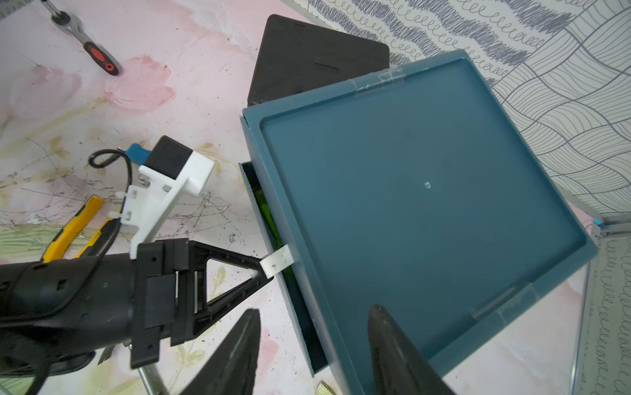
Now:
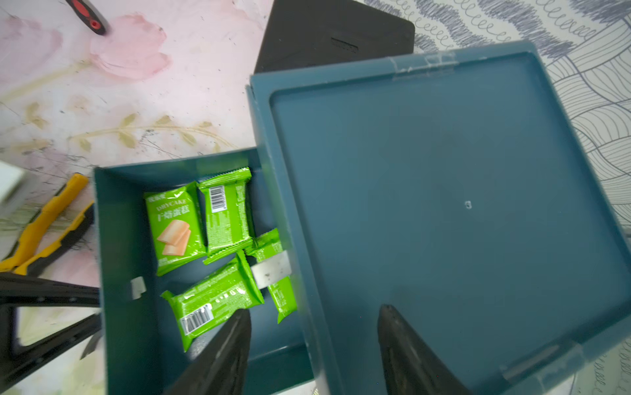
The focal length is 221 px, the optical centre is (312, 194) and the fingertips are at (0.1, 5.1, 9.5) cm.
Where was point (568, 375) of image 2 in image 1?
[525, 307]
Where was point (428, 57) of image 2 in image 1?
[381, 75]
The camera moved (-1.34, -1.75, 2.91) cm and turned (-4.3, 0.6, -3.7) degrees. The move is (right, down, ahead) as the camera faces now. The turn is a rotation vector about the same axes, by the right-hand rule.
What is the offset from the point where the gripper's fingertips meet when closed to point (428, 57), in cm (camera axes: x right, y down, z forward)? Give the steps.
Match in image 1: (381, 75)
Lens distortion: small
Without the rotation = (381, 75) rotated by (4.3, -0.6, 3.7) degrees = (390, 58)
Parallax in x = 390 - 428 = -38 px
Pixels from centre = 390 - 312 = 78 px
Depth = (focal length * move right - pixels from centre * move ahead) / parallax = (221 * (-1.34) - 78 * 2.91) / (-38) = (-296.14 - 226.98) / (-38) = -523.12 / (-38) = 13.8 cm
Right of the camera: about 7.3 cm
Down from the camera: about -8.0 cm
From the fingertips = (right, down, depth) - fingertips = (7.3, -8.0, 13.8) - (0.1, 5.1, 9.5) = (7.2, -13.1, 4.3) cm
If I closed now, would that point be between the fingertips? no
